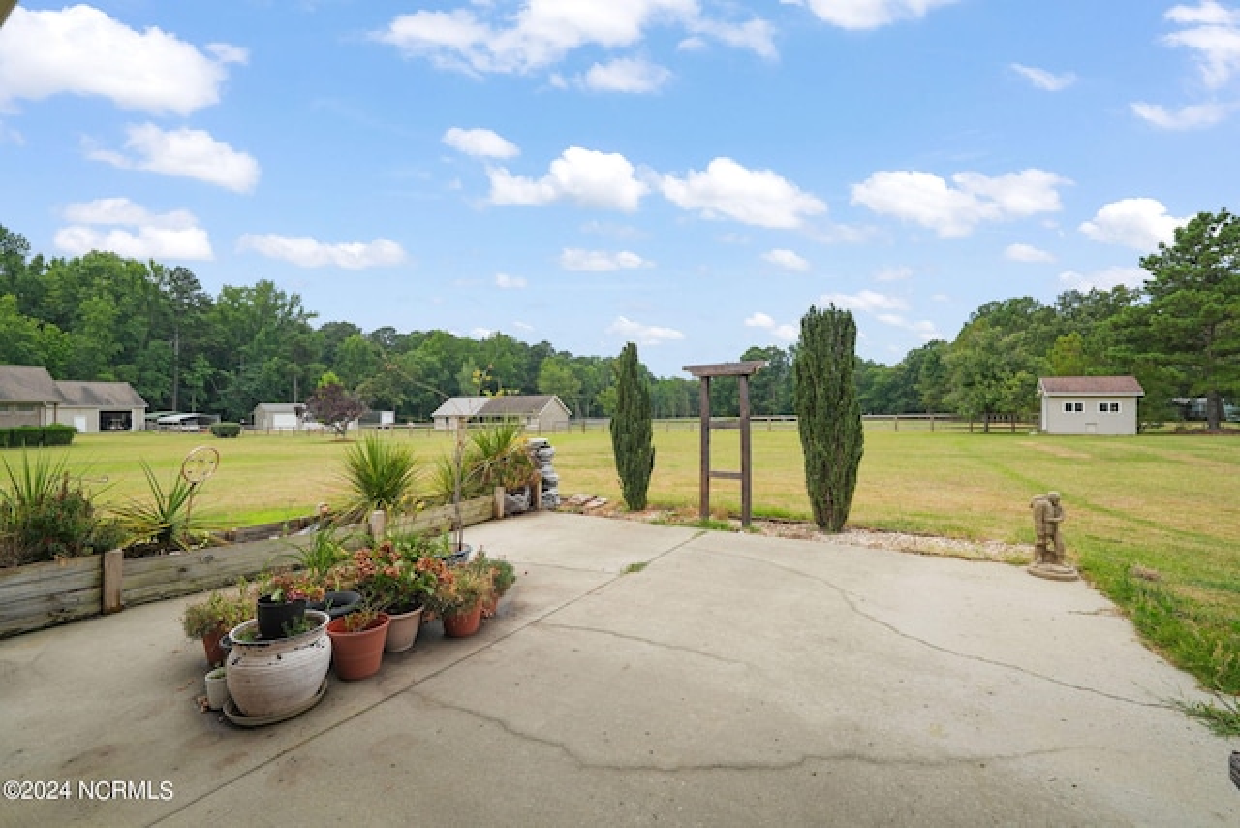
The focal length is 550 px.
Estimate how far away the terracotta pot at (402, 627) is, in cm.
332.2
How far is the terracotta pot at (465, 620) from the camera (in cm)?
356.0
